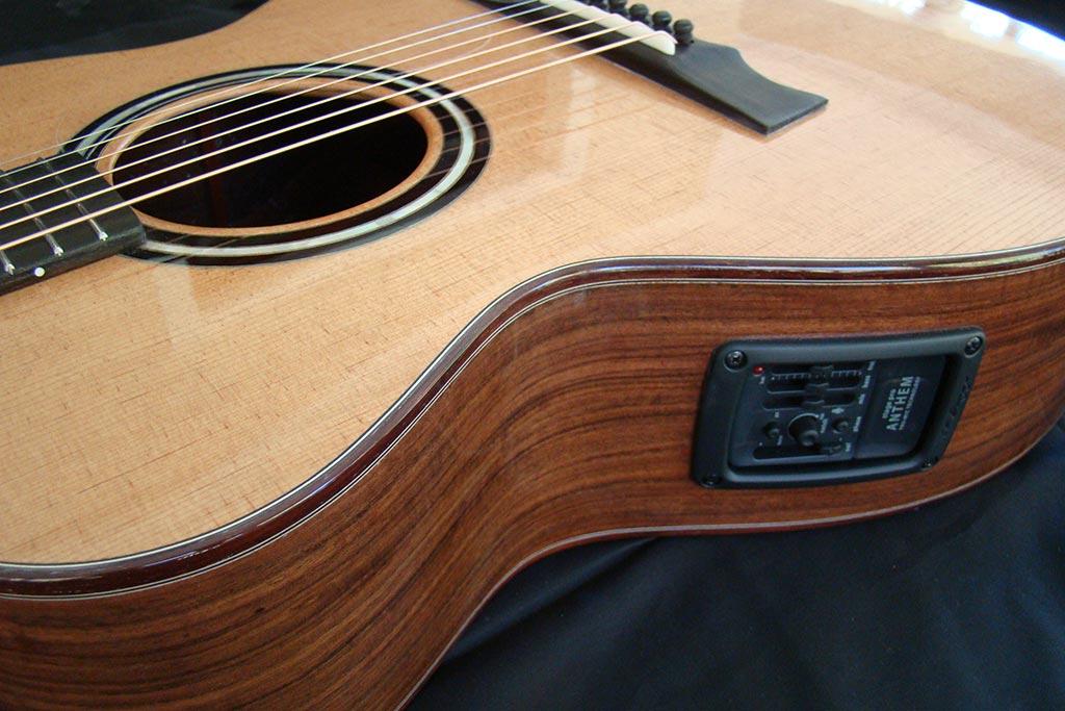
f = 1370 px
From the viewpoint of this shot, is the preamp control panel under 30 centimeters away? Write 1 for yes and 0 for no. -> 0
How far would I have to move to get from the preamp control panel located at 831,407 to the sound hole located at 275,175 in a straight line? Answer in centimetres. -> 19.4 centimeters.
hey which is further back, point 261,275 or the sound hole -> The sound hole.
Please report the distance between the lens and point 509,91. Answer in centimetres. -> 44.5 centimeters.
Find the distance between point 881,72 and the camera. Answer in centimetres. -> 47.1 centimeters.
please estimate depth for point 814,422
Answer in centimetres. -> 42.8 centimeters.
Please determine how far apart point 261,275 and point 881,72 are. Answer in centimetres. -> 23.3 centimeters.
